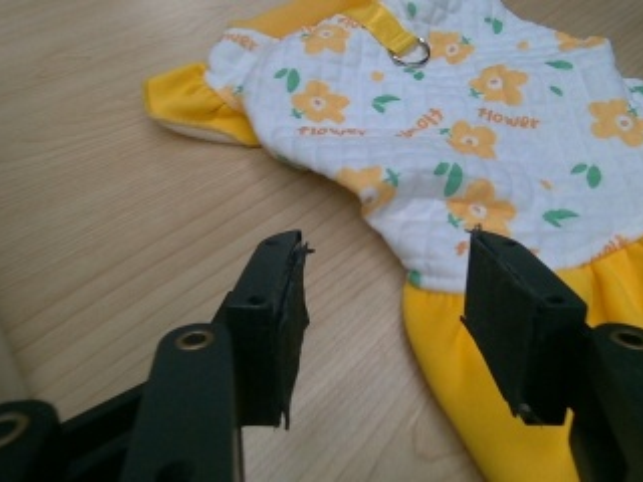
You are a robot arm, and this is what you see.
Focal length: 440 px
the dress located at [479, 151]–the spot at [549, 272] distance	129 millimetres
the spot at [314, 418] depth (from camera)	148 millimetres
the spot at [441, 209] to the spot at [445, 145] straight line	34 millimetres
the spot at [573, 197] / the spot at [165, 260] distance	176 millimetres
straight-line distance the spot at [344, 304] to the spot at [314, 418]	45 millimetres
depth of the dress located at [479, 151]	196 millimetres
